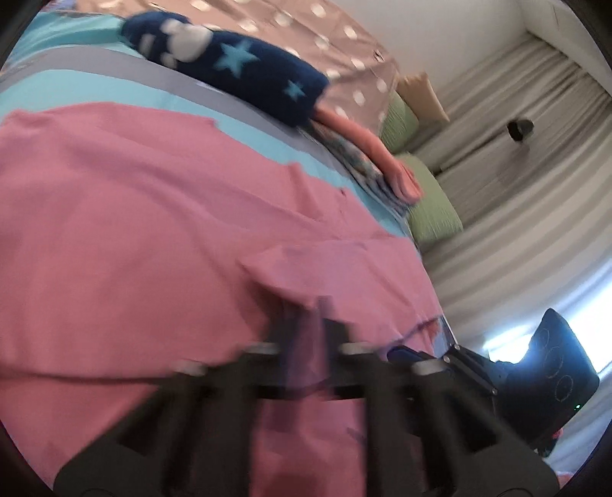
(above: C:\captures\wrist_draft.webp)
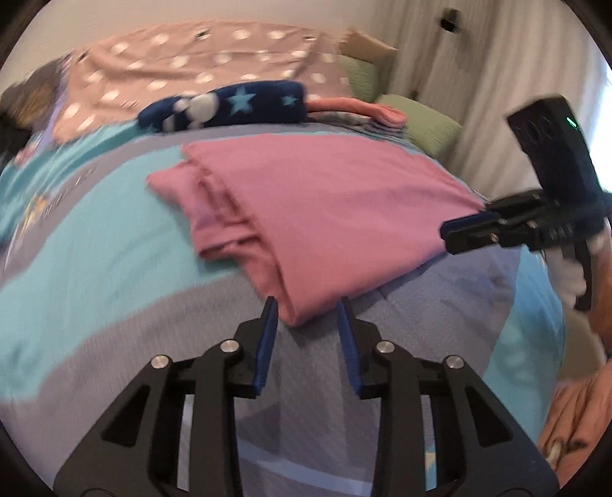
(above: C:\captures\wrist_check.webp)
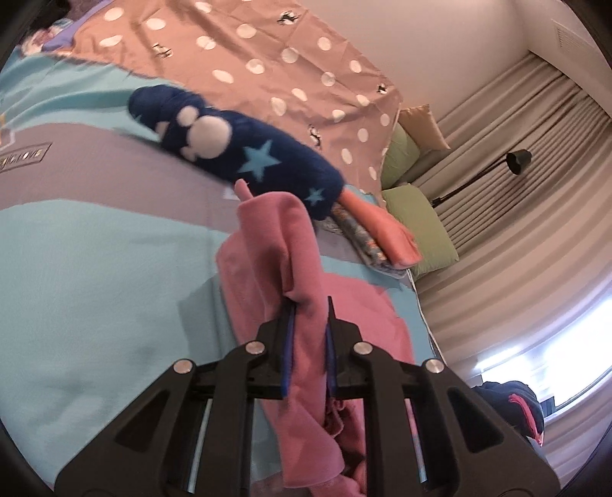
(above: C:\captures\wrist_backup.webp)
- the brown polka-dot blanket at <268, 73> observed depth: 65.2 cm
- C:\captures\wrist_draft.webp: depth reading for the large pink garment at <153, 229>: 10.1 cm
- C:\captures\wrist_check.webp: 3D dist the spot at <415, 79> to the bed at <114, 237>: 173.5 cm
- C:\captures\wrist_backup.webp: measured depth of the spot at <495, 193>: 101.7 cm
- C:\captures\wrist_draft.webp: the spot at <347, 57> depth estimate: 79.6 cm
